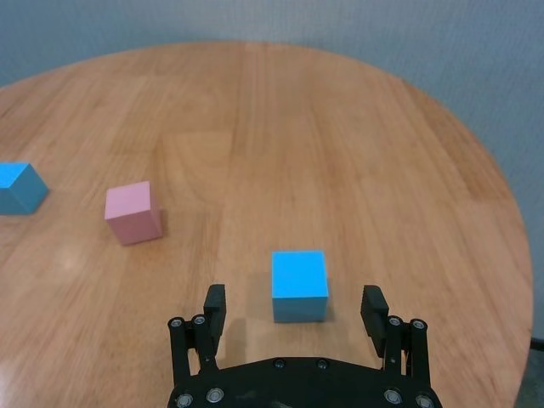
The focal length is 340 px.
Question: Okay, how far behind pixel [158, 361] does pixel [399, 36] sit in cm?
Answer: 26.5 cm

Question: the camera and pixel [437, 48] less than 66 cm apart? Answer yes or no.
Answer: Yes

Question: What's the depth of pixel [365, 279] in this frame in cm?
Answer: 21.5 cm

